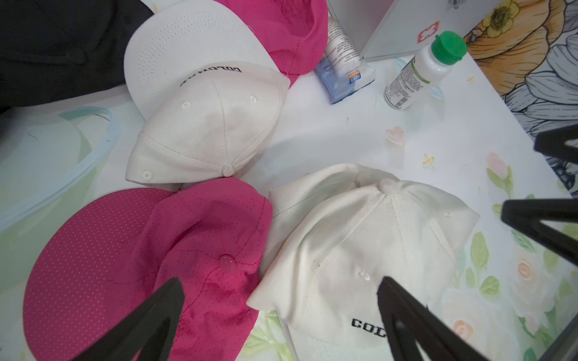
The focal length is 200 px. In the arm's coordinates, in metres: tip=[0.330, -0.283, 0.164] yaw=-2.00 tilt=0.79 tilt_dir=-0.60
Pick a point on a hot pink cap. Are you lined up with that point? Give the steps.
Hot pink cap: at (145, 236)
Going straight down, the gripper lands at: (263, 264)
Gap right in the image: about -0.110 m
Gap up in the image: about 0.026 m
Image right, in the arm's axes = (cos(yaw), sin(yaw)) = (cos(-2.00), sin(-2.00)) = (-0.416, -0.909)
Image up, in the arm's axes = (-sin(yaw), cos(yaw)) = (0.909, -0.416)
Move = gap right * image right + gap up * image up = -0.110 * (-0.416, -0.909) + 0.026 * (0.909, -0.416) = (0.069, 0.089) m
New position = tip + move = (0.330, -0.283) + (0.069, 0.089) = (0.399, -0.194) m
Length of the move = sqrt(0.069^2 + 0.089^2) = 0.113 m
Lined up (within 0.02 m)? 0.113 >= 0.02, so no
